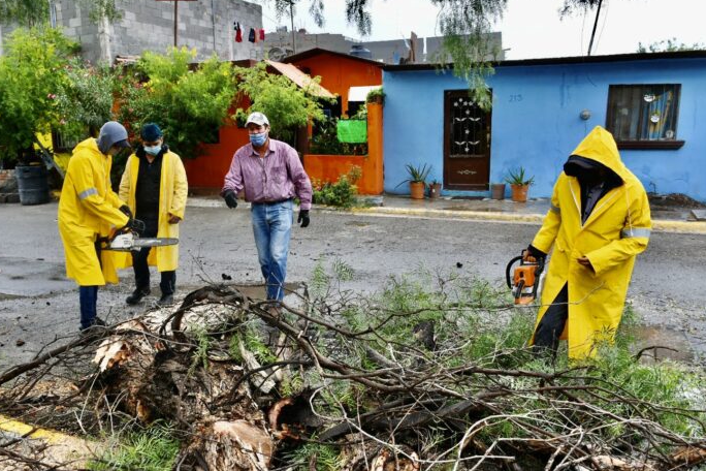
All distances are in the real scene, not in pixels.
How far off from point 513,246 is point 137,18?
14.1 meters

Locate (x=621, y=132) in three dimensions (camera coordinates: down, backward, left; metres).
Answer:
(-2.29, -12.95, -5.99)

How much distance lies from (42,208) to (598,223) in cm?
1363

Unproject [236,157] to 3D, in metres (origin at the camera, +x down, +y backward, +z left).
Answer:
(-0.75, -5.59, 1.12)

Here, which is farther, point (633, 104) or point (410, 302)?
point (633, 104)

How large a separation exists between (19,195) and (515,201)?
1241 cm

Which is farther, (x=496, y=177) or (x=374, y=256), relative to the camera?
(x=496, y=177)

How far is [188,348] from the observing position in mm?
3184

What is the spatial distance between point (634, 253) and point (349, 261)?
186 inches

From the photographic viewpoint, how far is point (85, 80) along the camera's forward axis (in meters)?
13.7

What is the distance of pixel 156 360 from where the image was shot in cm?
315

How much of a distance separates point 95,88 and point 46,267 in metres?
7.20

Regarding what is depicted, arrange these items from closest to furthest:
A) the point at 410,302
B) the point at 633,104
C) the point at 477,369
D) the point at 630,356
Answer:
1. the point at 477,369
2. the point at 630,356
3. the point at 410,302
4. the point at 633,104

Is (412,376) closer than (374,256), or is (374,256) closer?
(412,376)

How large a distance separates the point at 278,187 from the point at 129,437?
2840 mm

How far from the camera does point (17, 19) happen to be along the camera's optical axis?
4531mm

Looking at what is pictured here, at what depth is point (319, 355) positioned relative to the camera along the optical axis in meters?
2.63

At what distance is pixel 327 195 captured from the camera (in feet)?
42.2

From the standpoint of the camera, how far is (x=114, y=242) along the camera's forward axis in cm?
499

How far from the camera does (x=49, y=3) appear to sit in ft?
15.2

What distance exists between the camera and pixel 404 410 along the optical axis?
100 inches

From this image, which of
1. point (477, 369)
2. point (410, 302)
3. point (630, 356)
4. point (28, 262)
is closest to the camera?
point (477, 369)

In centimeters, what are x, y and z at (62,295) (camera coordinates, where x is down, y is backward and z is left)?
(68, -651, 326)
